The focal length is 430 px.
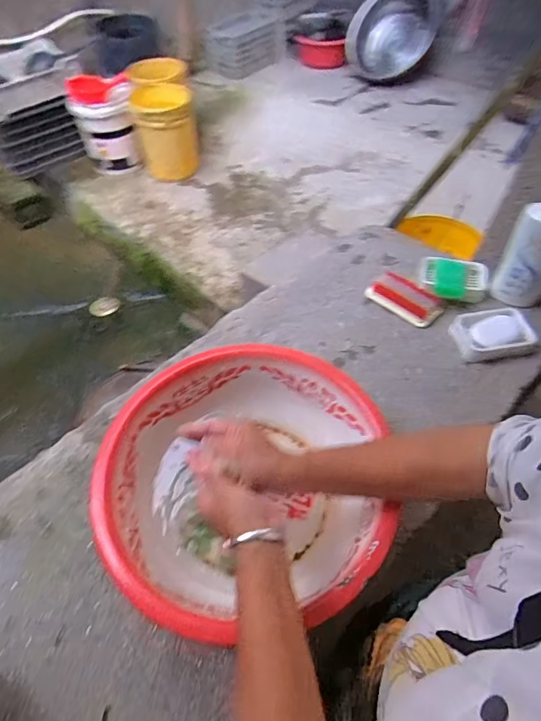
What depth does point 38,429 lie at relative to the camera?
1.648 meters

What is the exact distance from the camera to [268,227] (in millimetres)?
2020

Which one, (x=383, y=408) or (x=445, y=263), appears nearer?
(x=383, y=408)

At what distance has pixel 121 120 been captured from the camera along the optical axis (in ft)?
6.730

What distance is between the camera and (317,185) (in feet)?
7.241

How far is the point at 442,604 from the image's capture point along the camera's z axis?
349 millimetres

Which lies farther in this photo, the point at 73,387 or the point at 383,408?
the point at 73,387

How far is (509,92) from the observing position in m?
0.846

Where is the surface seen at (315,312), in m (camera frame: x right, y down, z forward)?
(0.085, -0.092, 0.814)

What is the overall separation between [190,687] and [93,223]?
2.197m

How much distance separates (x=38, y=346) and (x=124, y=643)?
1.592 m

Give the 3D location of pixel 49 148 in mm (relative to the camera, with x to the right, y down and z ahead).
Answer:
(-1111, -1067, 2145)

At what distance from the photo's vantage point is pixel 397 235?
95.6cm

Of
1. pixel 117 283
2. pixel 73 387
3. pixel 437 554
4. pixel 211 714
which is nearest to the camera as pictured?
pixel 211 714

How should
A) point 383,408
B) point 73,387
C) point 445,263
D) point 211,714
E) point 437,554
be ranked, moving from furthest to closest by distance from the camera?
point 73,387
point 445,263
point 383,408
point 437,554
point 211,714

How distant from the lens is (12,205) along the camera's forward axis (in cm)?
227.1

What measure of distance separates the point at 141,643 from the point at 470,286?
775 mm

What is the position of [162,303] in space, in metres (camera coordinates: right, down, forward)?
(-0.499, -0.264, 1.969)

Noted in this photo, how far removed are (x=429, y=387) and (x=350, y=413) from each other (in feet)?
0.667

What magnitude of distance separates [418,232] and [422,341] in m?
0.873

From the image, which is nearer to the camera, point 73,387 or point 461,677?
point 461,677

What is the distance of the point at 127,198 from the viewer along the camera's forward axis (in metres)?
2.088

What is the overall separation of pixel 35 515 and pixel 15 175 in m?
2.232
